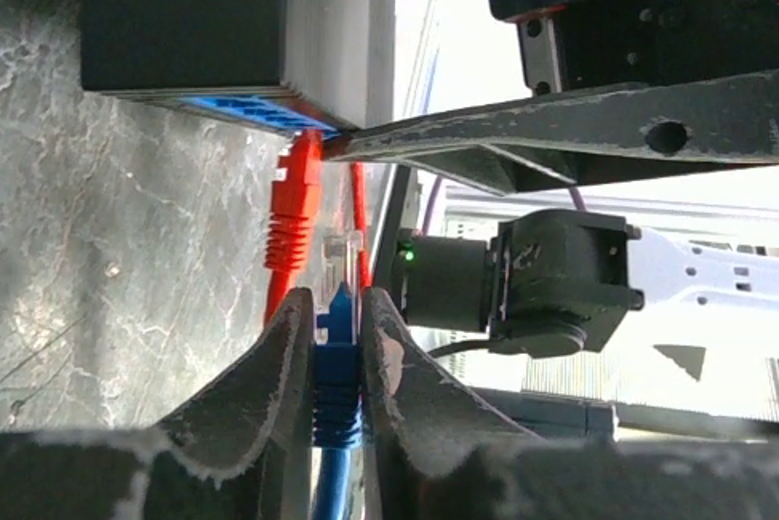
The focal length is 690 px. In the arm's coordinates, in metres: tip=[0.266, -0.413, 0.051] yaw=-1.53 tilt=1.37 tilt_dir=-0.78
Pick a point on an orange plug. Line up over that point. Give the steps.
Orange plug: at (293, 205)
Spot straight below the gripper: (150, 285)
Offset right in the image ≈ 0.010 m
Offset up in the image ≈ 0.019 m
Image right, in the arm's axes = (cos(yaw), sin(yaw)) = (cos(-1.53), sin(-1.53)) = (0.041, -0.999)
Image up, in the arm's axes = (-sin(yaw), cos(yaw)) = (0.999, 0.041)
Move = offset right × image right + offset up × image up = 0.010 × (0.041, -0.999) + 0.019 × (0.999, 0.041) = (0.019, -0.009) m
New position = tip + move = (0.266, -0.413) + (0.019, -0.009) = (0.285, -0.422) m
Length of the move = √(0.019² + (-0.009)²) = 0.021 m
Already lined up (within 0.02 m)? 0.021 ≥ 0.02, so no
